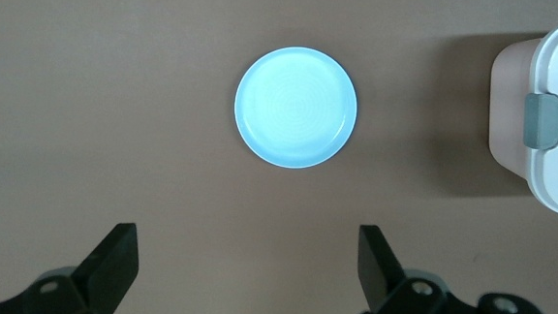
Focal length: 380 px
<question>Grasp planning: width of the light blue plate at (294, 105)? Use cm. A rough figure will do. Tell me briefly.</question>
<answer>The true width of the light blue plate at (294, 105) is 19 cm.</answer>
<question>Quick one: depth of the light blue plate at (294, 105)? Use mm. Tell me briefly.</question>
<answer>From the lens, the light blue plate at (294, 105) is about 585 mm away.</answer>
